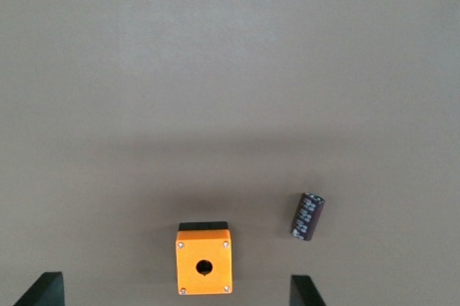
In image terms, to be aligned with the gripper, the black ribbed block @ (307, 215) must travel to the left.
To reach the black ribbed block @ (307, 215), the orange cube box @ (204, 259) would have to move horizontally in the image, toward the right.
